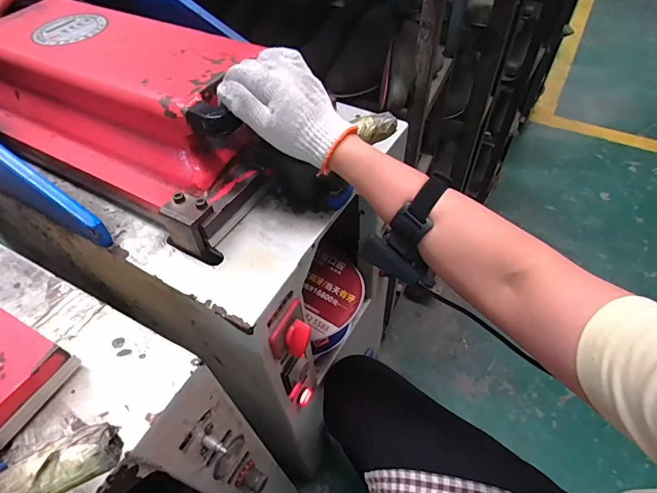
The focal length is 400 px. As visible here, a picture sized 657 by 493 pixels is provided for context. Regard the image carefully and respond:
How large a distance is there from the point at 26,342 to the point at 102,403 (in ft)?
0.276

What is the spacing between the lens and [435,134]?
1016mm

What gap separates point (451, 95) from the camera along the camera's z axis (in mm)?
1039

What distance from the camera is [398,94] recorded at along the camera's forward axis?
654 mm

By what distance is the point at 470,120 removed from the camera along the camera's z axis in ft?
3.230

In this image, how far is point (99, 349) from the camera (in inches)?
15.59

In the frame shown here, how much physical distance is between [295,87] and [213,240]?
195 millimetres

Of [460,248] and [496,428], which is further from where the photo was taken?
[496,428]

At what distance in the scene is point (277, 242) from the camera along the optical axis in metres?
0.471

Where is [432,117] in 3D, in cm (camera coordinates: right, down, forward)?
(25.2, -31.1, 97.9)

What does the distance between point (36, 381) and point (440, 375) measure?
111.6cm

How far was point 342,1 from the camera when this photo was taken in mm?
890

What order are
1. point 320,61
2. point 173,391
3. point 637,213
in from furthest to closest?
1. point 637,213
2. point 320,61
3. point 173,391

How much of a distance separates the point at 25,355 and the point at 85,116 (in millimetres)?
316

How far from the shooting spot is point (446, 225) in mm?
382

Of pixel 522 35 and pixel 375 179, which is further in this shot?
pixel 522 35

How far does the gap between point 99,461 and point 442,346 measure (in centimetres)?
115.3

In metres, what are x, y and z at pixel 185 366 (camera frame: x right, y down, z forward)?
(-0.135, 0.112, 0.380)

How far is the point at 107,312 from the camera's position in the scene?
0.424 metres

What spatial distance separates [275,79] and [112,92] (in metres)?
0.200

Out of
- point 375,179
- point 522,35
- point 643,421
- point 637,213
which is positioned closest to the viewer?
point 643,421

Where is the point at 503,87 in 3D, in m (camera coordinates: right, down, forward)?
(0.509, -0.462, 1.181)

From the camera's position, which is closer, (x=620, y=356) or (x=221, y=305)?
(x=620, y=356)
